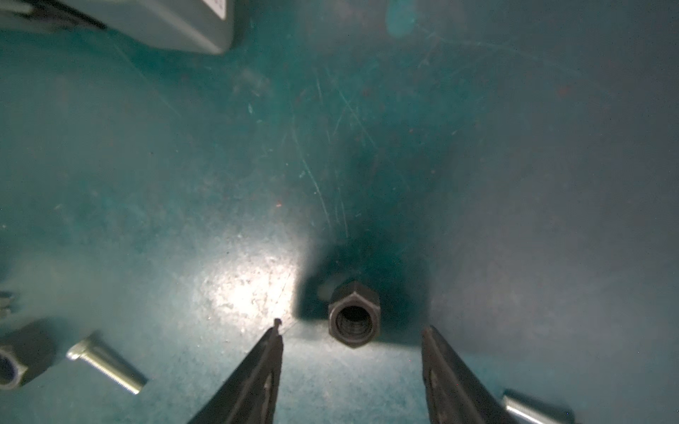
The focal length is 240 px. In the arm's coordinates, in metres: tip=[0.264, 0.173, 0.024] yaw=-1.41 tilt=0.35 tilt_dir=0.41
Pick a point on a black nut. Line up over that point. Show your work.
Black nut: pixel (353, 318)
Going straight down, the gripper lands at: (348, 329)
Gap right in the picture ≈ 0.002 m
Gap up in the picture ≈ 0.002 m
Picture right, in the arm's axes = (cos(yaw), sin(yaw)) = (cos(-1.41), sin(-1.41)) = (0.160, -0.987)
Picture up, in the arm's axes = (-sin(yaw), cos(yaw)) = (0.987, 0.160)
Move = gap right * picture right + gap up * picture up = 0.002 * (0.160, -0.987) + 0.002 * (0.987, 0.160) = (0.002, -0.002) m
New position = tip + move = (0.264, 0.173) + (0.002, -0.002) = (0.266, 0.171) m
Length of the move = sqrt(0.002^2 + (-0.002)^2) = 0.003 m
Already lined up (within 0.02 m)? 0.003 < 0.02, so yes
